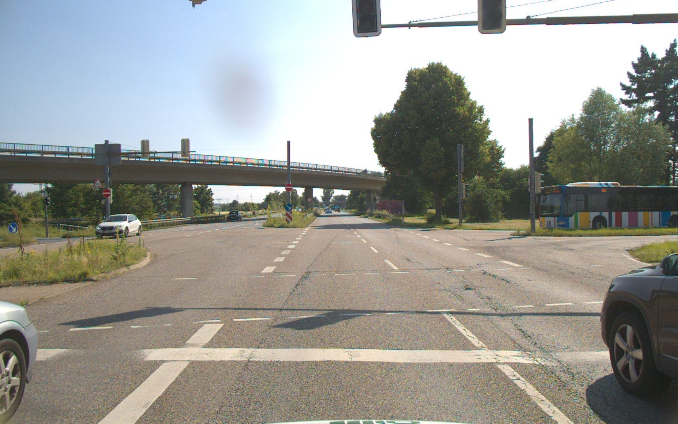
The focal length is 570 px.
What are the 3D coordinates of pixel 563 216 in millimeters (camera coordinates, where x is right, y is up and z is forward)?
(13448, -457, 35004)

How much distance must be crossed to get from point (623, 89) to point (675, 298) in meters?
67.6

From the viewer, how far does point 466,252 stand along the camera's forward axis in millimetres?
20026

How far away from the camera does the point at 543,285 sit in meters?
11.4

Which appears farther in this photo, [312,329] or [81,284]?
[81,284]

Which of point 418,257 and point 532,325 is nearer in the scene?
point 532,325

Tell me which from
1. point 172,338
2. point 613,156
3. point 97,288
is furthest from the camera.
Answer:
point 613,156

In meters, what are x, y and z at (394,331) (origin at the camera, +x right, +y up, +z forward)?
(0.64, -1.48, 7.23)

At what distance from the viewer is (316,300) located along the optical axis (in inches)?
375

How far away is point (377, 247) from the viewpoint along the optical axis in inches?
876

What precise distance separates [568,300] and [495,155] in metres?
46.1

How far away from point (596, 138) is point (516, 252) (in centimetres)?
3207

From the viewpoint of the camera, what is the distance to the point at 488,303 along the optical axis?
30.8ft

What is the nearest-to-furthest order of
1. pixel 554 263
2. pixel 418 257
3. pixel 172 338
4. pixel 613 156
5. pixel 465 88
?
pixel 172 338 < pixel 554 263 < pixel 418 257 < pixel 613 156 < pixel 465 88

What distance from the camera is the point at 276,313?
27.3 ft

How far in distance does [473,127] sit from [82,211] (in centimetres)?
5501

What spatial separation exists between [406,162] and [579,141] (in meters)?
16.6

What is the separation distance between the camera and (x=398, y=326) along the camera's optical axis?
752 cm

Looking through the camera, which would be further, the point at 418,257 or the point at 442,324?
the point at 418,257

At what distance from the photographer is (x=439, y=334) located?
701cm

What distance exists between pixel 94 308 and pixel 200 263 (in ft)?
23.3

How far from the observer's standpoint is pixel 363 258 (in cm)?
1761

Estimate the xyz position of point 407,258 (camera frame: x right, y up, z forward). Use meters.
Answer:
(1.96, -1.48, 17.64)
